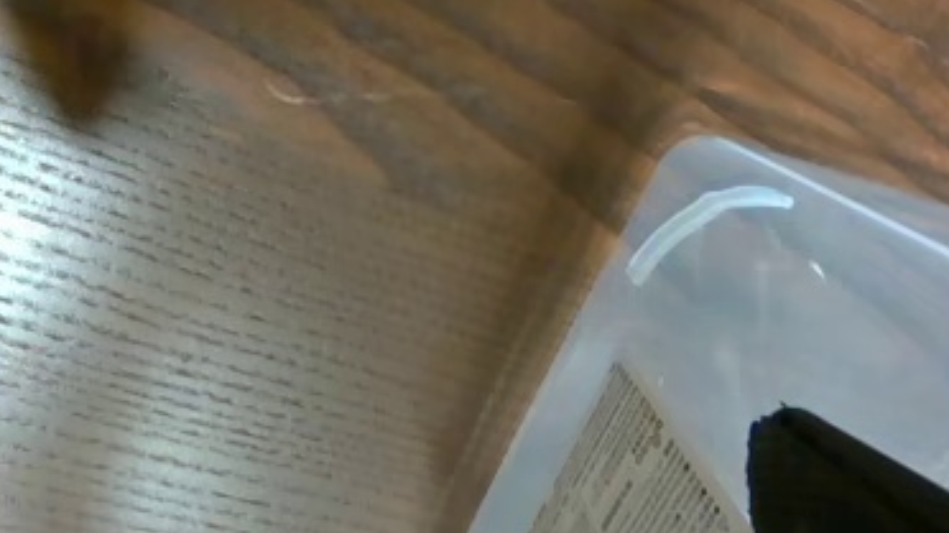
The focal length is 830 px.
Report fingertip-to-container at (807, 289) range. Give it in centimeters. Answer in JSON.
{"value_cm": 13.9}
